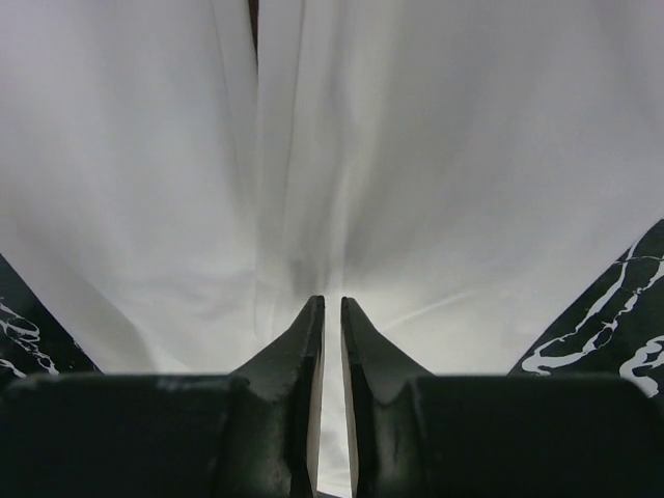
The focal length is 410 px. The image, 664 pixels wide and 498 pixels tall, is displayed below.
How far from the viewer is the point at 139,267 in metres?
0.17

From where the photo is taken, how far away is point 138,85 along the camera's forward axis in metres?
0.11

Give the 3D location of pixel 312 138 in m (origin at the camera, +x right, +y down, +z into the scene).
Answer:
(-0.007, -0.032, 0.114)

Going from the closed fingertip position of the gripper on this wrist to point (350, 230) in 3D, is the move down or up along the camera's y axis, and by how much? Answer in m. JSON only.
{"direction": "up", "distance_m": 0.027}

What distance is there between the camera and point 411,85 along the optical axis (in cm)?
10.1

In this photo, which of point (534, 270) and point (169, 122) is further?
point (534, 270)

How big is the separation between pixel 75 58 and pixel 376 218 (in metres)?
0.10

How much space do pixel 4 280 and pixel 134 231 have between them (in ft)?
0.33

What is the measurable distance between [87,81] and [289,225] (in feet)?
0.23

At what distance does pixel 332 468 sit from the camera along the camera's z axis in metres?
0.28

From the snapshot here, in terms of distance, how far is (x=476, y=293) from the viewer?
150 millimetres

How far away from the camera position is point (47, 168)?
0.14m

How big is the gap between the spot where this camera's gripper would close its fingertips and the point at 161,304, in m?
0.09

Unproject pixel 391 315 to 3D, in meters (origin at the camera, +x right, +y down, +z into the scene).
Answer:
(0.023, 0.025, 0.165)

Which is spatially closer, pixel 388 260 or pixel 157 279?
pixel 388 260

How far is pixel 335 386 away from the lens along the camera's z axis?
211mm

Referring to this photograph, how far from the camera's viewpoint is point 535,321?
161 mm

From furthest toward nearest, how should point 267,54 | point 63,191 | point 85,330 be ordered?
point 85,330 > point 63,191 > point 267,54

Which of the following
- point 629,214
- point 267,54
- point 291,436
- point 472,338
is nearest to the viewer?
point 291,436

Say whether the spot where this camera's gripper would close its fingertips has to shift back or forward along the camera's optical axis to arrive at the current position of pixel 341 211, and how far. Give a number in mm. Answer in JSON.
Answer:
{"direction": "back", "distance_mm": 18}

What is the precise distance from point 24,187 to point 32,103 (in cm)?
4.1

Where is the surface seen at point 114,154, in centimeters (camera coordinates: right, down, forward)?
(-7.1, -3.2, 12.9)

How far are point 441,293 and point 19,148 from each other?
0.15 meters

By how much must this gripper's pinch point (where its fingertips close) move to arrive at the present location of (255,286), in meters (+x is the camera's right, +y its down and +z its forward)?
(-0.030, -0.006, 0.012)

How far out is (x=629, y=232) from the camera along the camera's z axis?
0.12 m

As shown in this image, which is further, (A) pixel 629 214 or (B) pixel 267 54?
(A) pixel 629 214
